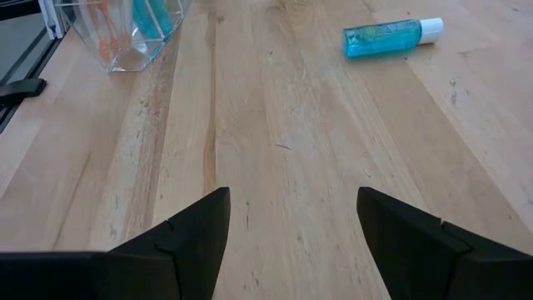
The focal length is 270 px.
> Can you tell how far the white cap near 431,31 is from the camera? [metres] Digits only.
0.255
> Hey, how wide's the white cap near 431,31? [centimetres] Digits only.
2.1
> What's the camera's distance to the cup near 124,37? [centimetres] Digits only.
30.4
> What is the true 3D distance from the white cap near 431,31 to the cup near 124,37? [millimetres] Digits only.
326
